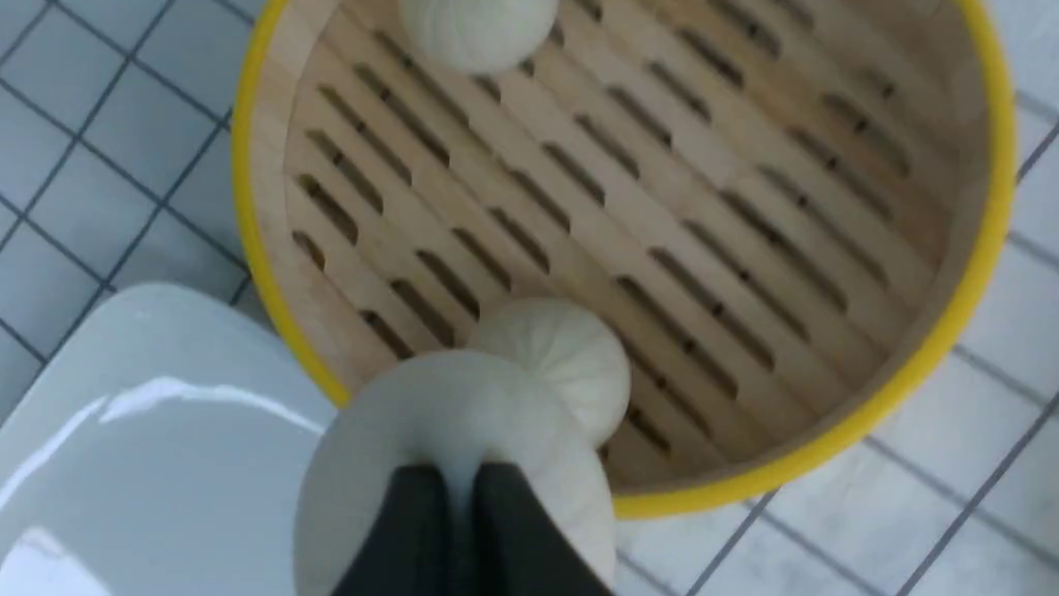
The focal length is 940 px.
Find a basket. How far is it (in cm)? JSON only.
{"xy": [725, 174], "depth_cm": 29.4}
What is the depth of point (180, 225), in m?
0.371
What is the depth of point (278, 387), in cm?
34.0
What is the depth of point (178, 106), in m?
0.377
